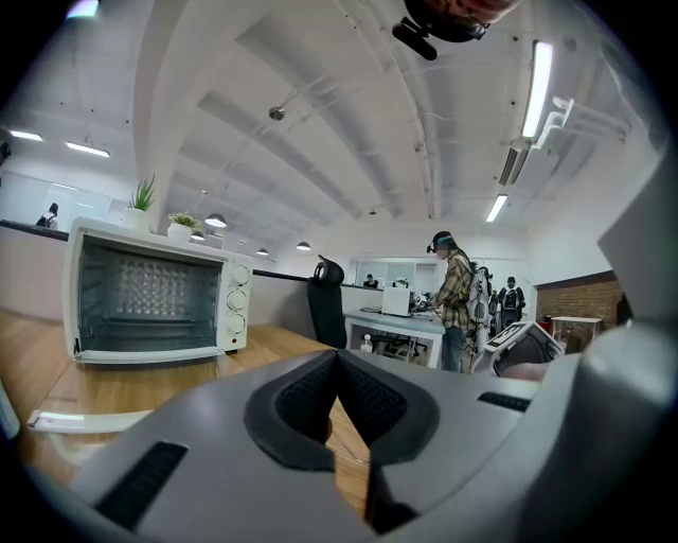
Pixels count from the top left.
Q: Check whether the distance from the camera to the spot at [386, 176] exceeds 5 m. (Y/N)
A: N
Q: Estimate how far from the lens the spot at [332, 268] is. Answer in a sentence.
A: The spot at [332, 268] sits 0.92 m from the camera.
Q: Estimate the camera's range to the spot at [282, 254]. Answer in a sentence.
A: From where the picture was taken, the spot at [282, 254] is about 6.59 m away.
